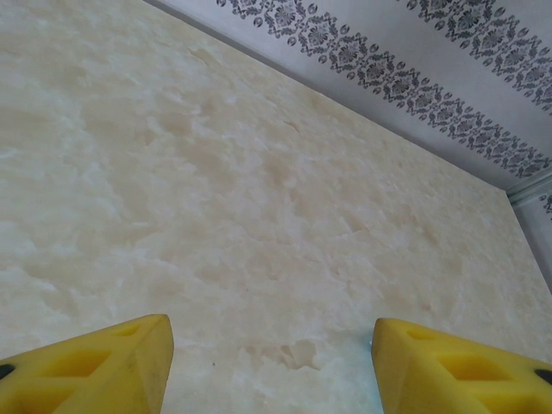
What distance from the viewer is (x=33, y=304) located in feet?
0.771

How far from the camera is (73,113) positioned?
324 mm

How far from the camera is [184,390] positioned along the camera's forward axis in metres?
0.257

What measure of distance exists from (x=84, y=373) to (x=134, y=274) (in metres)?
0.219

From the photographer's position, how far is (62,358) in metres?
0.070

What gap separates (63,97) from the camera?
32.8cm

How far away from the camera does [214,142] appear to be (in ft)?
1.306

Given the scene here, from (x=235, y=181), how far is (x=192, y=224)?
81 millimetres

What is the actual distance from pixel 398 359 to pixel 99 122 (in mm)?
346

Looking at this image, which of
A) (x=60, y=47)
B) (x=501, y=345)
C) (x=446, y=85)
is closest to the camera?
(x=60, y=47)

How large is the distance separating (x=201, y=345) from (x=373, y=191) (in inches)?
13.71

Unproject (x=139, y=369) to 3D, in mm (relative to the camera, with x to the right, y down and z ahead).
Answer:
(-29, 35, 73)

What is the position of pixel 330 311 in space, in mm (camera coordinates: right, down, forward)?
(65, 109, 363)

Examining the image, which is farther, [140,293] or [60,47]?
[60,47]

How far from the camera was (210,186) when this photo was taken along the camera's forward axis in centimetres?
36.4

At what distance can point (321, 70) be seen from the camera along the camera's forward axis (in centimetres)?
56.9

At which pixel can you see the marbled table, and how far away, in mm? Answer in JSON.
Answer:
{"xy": [259, 172], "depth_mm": 412}

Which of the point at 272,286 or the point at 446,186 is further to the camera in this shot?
the point at 446,186
